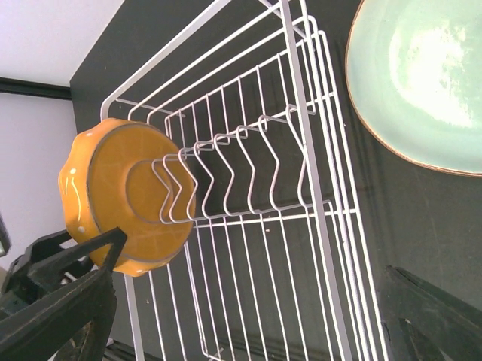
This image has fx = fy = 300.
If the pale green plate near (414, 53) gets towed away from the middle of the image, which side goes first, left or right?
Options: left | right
right
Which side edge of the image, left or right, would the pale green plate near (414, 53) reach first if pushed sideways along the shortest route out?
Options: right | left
right
